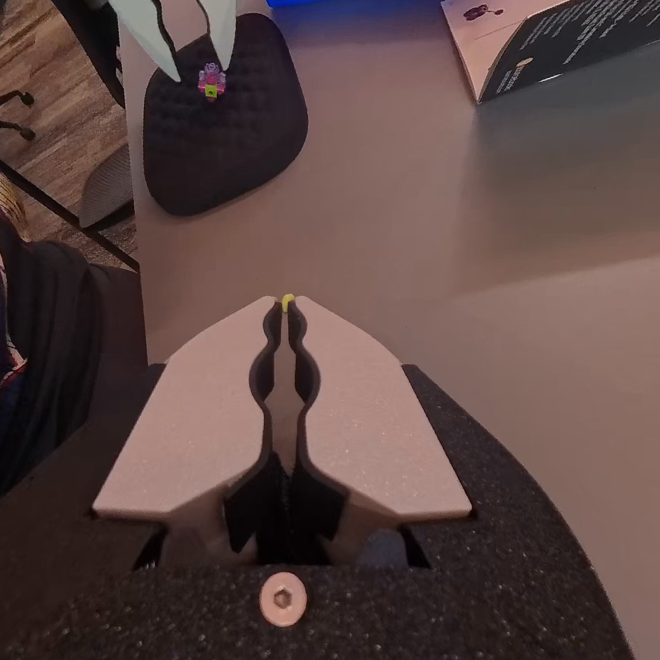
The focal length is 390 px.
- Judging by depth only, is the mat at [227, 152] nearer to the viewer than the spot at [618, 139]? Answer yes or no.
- no
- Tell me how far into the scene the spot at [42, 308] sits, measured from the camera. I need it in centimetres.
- 22.2 cm
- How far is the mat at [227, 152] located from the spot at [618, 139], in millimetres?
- 209 mm
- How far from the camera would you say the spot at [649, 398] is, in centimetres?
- 15.3 cm
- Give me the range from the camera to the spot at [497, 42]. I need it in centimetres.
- 23.6 cm
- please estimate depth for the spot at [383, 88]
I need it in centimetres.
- 25.7 cm
